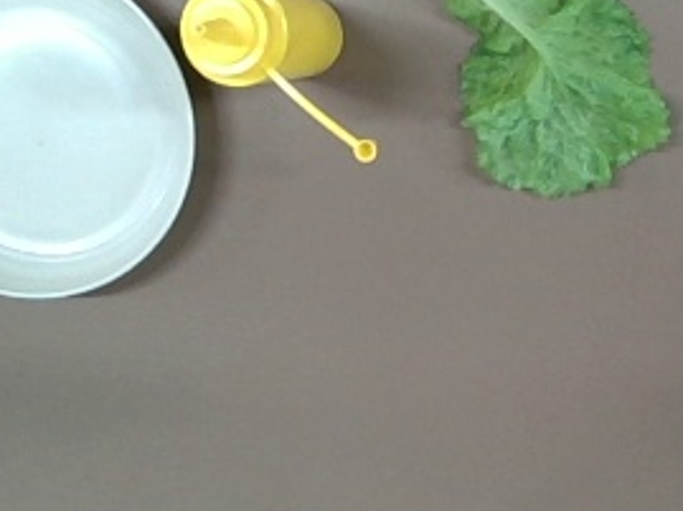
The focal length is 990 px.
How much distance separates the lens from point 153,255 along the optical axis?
0.62m

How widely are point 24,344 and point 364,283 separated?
8.51 inches

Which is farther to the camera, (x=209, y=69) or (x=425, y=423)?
(x=425, y=423)

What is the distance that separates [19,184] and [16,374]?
0.401 ft

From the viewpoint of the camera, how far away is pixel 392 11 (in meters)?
0.56

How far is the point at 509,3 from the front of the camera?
0.52 metres

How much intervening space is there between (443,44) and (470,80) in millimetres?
26

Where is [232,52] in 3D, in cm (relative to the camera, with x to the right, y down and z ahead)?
(-4.5, -8.7, 42.8)

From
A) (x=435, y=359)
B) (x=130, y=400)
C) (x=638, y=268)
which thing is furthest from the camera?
(x=130, y=400)

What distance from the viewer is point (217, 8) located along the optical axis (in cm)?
42.5

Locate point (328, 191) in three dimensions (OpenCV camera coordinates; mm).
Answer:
(-6, -38, 590)

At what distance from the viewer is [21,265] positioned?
24.38 inches

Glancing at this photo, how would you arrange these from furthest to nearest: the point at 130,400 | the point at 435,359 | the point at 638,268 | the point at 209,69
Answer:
the point at 130,400
the point at 435,359
the point at 638,268
the point at 209,69

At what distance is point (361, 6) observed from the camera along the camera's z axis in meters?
0.56

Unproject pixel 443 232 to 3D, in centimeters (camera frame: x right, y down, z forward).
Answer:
(6.1, -1.4, 58.2)

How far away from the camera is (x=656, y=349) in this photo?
0.57 m

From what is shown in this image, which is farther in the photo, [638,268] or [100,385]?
[100,385]

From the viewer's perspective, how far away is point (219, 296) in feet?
2.02

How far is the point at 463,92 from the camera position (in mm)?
560

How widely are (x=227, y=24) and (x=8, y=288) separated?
0.868 feet

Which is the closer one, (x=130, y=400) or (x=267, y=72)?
(x=267, y=72)

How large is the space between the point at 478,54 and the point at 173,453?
1.026 ft

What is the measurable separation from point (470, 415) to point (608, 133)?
0.19m
